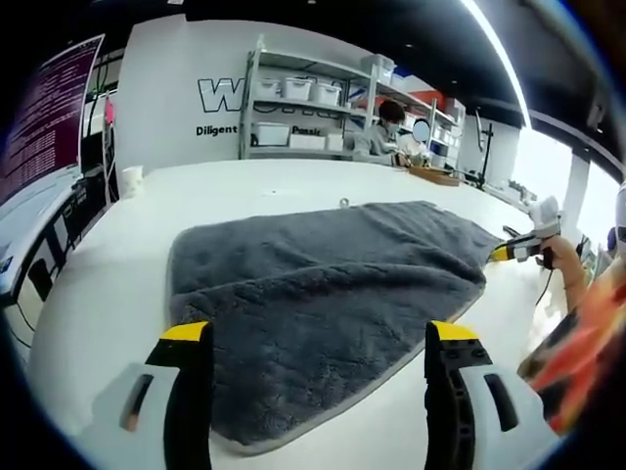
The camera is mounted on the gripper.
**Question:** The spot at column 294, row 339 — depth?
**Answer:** 0.159 metres.

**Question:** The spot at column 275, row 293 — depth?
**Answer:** 0.199 metres.

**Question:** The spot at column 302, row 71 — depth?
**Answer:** 2.199 metres.

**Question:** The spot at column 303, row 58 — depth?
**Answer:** 1.666 metres.

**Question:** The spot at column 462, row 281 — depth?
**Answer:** 0.245 metres.

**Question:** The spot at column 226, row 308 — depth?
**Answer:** 0.170 metres.

